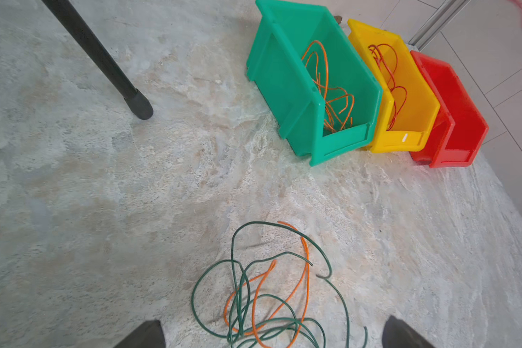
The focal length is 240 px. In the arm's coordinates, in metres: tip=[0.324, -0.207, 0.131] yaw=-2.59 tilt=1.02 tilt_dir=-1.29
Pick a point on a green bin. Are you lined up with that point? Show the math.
Green bin: pixel (294, 24)
Spot straight below the gripper: (214, 329)
Gap right in the image ≈ 0.051 m
Gap up in the image ≈ 0.329 m
Image right, in the arm's axes = (cos(yaw), sin(yaw)) = (cos(-2.59), sin(-2.59)) = (-0.852, -0.524)
Image up, in the arm's axes = (-sin(yaw), cos(yaw)) = (0.524, -0.852)
Move = gap right × image right + gap up × image up = 0.051 × (-0.852, -0.524) + 0.329 × (0.524, -0.852) = (0.129, -0.307) m
New position = tip + move = (0.324, -0.207) + (0.129, -0.307) = (0.453, -0.514) m
Length of the move = √(0.129² + (-0.307)²) = 0.333 m
Lined up (within 0.02 m)? 0.333 ≥ 0.02, so no
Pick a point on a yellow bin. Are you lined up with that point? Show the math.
Yellow bin: pixel (407, 136)
Spot straight below the gripper: (214, 329)
Gap right in the image ≈ 0.248 m
Gap up in the image ≈ 0.237 m
Image right, in the arm's axes = (cos(yaw), sin(yaw)) = (cos(-2.59), sin(-2.59)) = (-0.852, -0.524)
Image up, in the arm's axes = (-sin(yaw), cos(yaw)) = (0.524, -0.852)
Move = gap right × image right + gap up × image up = 0.248 × (-0.852, -0.524) + 0.237 × (0.524, -0.852) = (-0.087, -0.332) m
New position = tip + move = (0.324, -0.207) + (-0.087, -0.332) = (0.237, -0.539) m
Length of the move = √((-0.087)² + (-0.332)²) = 0.343 m
Lined up (within 0.02 m)? 0.343 ≥ 0.02, so no
